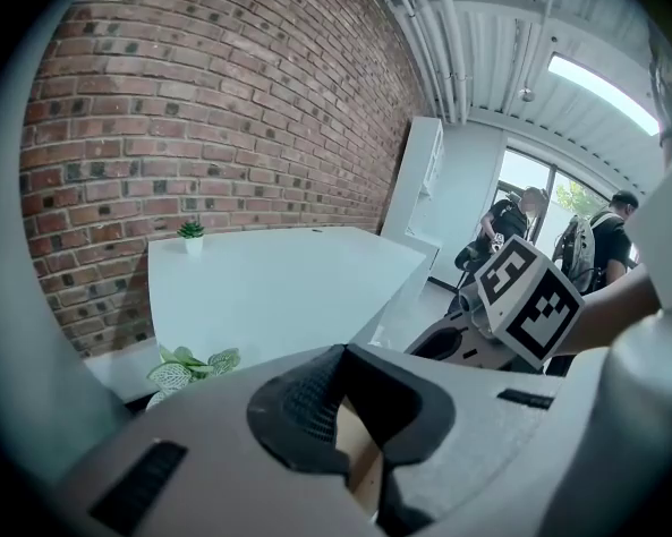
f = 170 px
The estimated depth of the surface at (251, 232) from the camera is 0.7 m.
In the comparison between the surface at (321, 271) and the surface at (460, 195), the closer to the camera is the surface at (321, 271).
Judging by eye, the surface at (422, 293) is 2.3 m from the camera.
The distance from the camera to the surface at (470, 164) is 2.0 m.
The distance of the surface at (396, 161) from the surface at (476, 158) is about 1.7 m.
Of the two, the surface at (396, 161) and the surface at (476, 158), the farther is the surface at (476, 158).
In the real scene, the surface at (321, 271) and the surface at (470, 164) are separated by 3.0 m, point to point.
